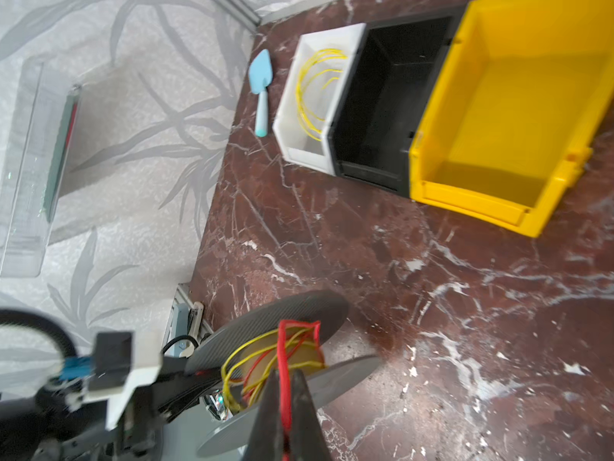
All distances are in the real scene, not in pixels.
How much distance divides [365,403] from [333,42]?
0.486 m

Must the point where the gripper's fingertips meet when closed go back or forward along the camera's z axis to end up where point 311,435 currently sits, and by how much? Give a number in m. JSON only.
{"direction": "back", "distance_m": 0.029}

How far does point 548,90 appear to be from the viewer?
0.947 feet

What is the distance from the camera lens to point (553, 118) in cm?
28.4

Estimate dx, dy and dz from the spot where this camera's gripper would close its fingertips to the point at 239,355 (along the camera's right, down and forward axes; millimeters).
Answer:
(-59, 67, 161)

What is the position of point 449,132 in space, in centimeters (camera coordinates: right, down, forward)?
(16.4, -10.7, 32.0)

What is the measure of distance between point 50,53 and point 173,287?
586 millimetres

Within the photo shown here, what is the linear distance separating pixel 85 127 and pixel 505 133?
0.733 metres

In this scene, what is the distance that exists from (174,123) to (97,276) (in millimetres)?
417

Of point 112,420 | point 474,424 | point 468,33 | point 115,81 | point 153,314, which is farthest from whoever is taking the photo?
point 153,314

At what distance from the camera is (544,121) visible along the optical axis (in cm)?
28.8

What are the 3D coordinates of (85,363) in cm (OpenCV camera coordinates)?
(-16.6, 9.3, 17.8)

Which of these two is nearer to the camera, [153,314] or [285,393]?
[285,393]

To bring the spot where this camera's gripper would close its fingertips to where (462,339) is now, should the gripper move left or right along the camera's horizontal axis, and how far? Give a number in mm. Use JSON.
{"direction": "right", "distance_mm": 184}

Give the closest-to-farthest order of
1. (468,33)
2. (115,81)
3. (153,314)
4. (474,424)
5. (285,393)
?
(285,393)
(468,33)
(474,424)
(115,81)
(153,314)

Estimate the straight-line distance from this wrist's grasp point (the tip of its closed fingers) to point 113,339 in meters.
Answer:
0.168

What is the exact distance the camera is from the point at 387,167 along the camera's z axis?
15.25 inches

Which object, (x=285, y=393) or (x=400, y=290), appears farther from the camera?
(x=400, y=290)

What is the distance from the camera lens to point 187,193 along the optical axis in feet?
2.350

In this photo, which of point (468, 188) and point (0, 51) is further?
point (0, 51)

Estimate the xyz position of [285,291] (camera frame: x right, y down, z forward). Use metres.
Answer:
(-0.043, 0.109, 0.490)

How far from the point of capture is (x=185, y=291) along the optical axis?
2.470 ft

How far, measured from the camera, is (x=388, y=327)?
363 millimetres

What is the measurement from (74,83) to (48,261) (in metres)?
0.378

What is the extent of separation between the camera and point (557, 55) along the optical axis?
28.6 cm

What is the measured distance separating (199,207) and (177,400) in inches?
22.85

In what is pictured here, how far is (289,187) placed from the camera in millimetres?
516
